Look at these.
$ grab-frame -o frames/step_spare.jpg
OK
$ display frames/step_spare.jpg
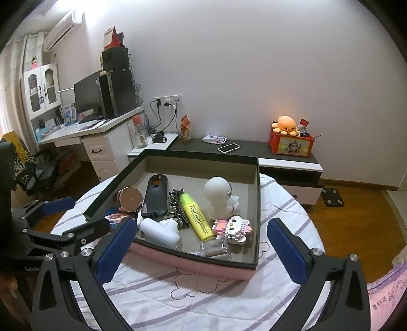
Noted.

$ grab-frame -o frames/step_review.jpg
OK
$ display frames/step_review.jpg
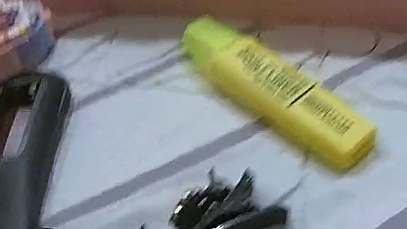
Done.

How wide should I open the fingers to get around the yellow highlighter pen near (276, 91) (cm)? Something like 2.6 cm.
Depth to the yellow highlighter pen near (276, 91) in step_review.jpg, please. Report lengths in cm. I'd say 17.0 cm.
